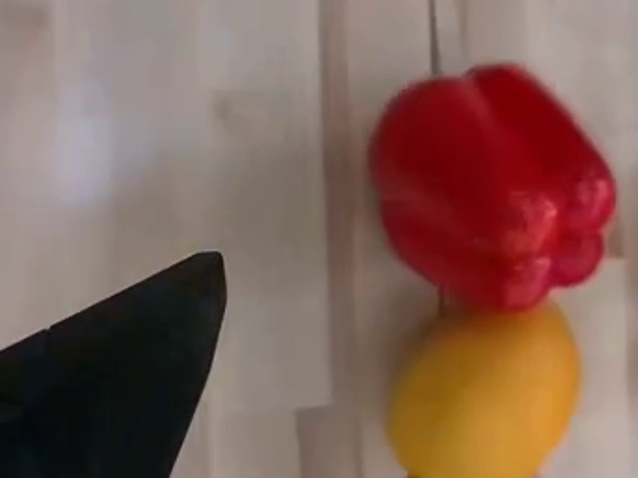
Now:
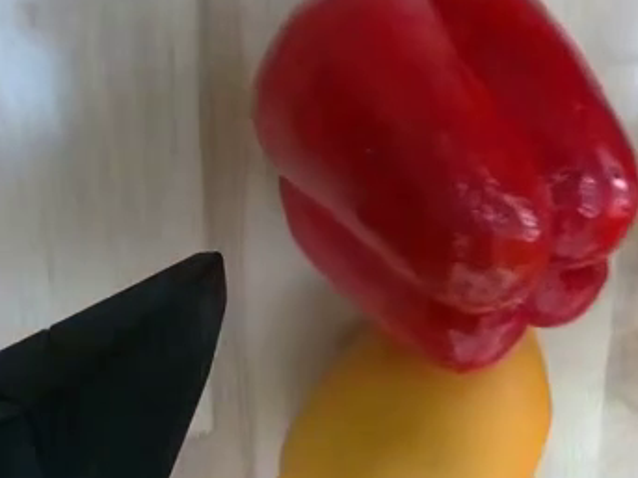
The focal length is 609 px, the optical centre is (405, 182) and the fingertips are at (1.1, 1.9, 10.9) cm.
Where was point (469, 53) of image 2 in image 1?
[501, 115]
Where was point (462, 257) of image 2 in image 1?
[509, 227]
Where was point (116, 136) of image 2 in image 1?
[271, 190]
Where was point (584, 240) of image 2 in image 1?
[585, 218]
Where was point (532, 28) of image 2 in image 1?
[540, 98]
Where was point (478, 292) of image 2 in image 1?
[521, 246]
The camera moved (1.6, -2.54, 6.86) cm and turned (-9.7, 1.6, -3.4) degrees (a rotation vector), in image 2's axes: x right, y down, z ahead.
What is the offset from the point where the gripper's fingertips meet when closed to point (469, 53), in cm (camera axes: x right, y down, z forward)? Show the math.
Same point in image 1: (501, 115)
Lens distortion: small
Without the rotation = (501, 115) rotated by (9.7, -1.6, 3.4) degrees = (494, 14)
Parallax in y = 14 - 53 = -39 px
Pixels from centre = 14 - 182 = -168 px
Depth = (focal length * move down - pixels from centre * move ahead) / parallax = (609 * (-2.54) - (-168) * 6.86) / (-39) = (-1546.86 - (-1152.48)) / (-39) = -394.38 / (-39) = 10.1 cm
Right of the camera = (x - centre x) * depth / focal length = (469 - 405) * 10.1 / 609 = 1.1 cm
Down from the camera = (y - centre y) * depth / focal length = (53 - 182) * 10.1 / 609 = -2.1 cm
Offset = (right, down, depth) - fingertips = (1.1, -2.1, 10.1) - (1.1, 1.9, 10.9) = (0.0, -4.0, -0.8) cm
Between the fingers? no
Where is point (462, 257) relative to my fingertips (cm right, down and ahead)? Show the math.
Same point in image 1: (509, 227)
Lens distortion: small
Without the rotation = (509, 227) rotated by (9.7, -1.6, 3.4) degrees = (492, 129)
Parallax in y = 129 - 257 = -128 px
Pixels from centre = 129 - 182 = -53 px
Depth = (focal length * move down - pixels from centre * move ahead) / parallax = (609 * (-2.54) - (-53) * 6.86) / (-128) = (-1546.86 - (-363.58)) / (-128) = -1183.28 / (-128) = 9.2 cm
Right of the camera = (x - centre x) * depth / focal length = (462 - 405) * 9.2 / 609 = 0.9 cm
Down from the camera = (y - centre y) * depth / focal length = (257 - 182) * 9.2 / 609 = 1.1 cm
Offset = (right, down, depth) - fingertips = (0.9, 1.1, 9.2) - (1.1, 1.9, 10.9) = (-0.2, -0.8, -1.7) cm
Between the fingers? maybe
